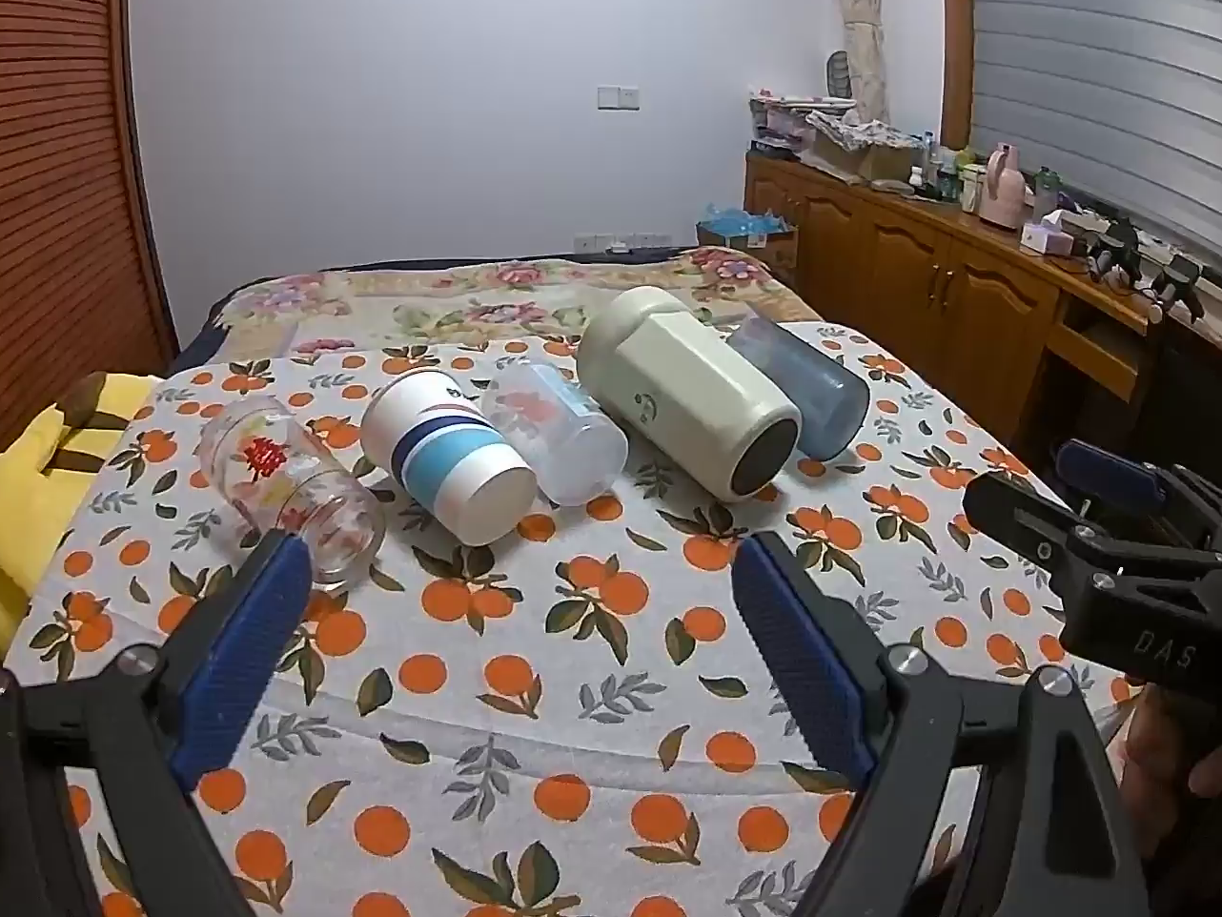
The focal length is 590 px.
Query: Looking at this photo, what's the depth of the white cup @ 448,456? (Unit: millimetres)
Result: 283 millimetres.
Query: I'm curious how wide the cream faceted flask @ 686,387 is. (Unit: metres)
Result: 0.07 metres.
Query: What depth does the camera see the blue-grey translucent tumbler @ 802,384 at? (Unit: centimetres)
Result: 35 centimetres.
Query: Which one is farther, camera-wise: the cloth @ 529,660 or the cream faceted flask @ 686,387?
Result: The cream faceted flask.
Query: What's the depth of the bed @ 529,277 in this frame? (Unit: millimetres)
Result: 1449 millimetres.
